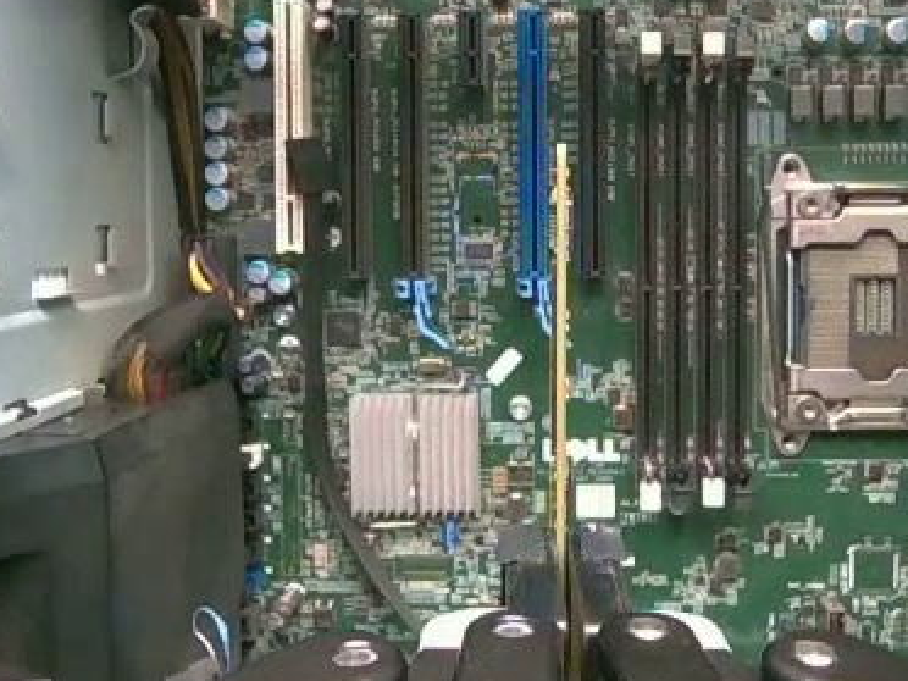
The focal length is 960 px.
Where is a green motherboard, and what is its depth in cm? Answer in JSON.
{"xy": [872, 32], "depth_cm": 32.5}
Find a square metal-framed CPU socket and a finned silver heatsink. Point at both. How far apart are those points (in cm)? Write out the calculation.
Square metal-framed CPU socket: at (877, 303), depth: about 32.6 cm
Finned silver heatsink: at (411, 438), depth: about 32.9 cm
Gap across the image: about 16.5 cm
Depth gap = 32.9 - 32.6 = 0.3 cm
Distance = sqrt(gap across the image^2 + depth gap^2) = sqrt(16.5^2 + 0.3^2) = 16.5 cm
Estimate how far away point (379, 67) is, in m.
0.333
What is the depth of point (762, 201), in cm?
32.8
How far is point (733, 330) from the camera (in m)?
0.328
